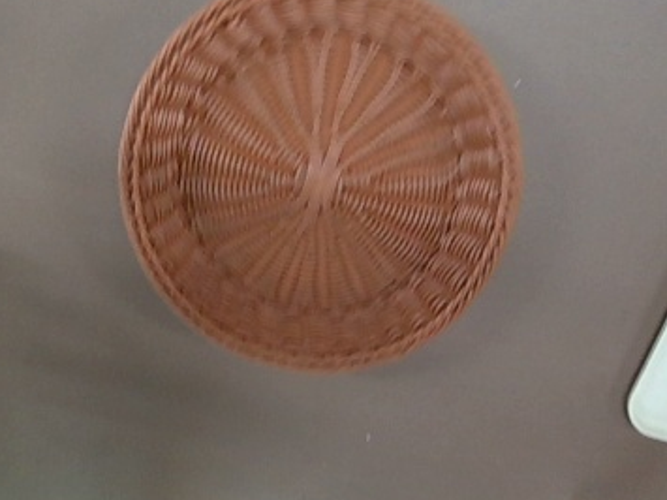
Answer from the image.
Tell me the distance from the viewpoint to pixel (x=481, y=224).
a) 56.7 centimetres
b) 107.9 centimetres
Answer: a)
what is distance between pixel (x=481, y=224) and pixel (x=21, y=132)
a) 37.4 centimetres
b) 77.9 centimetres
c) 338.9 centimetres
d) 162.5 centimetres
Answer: a)
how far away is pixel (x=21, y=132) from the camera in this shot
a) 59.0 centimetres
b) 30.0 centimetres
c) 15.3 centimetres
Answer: a)
